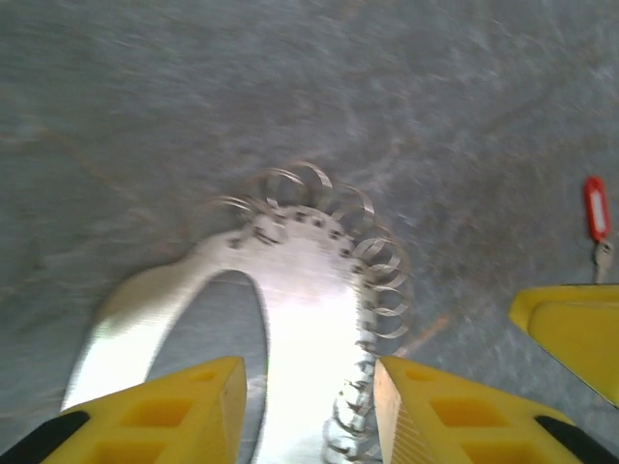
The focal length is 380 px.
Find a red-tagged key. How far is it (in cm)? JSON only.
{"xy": [596, 202], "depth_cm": 27.5}
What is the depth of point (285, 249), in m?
0.153
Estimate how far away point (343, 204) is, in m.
0.166
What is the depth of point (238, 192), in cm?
14.2
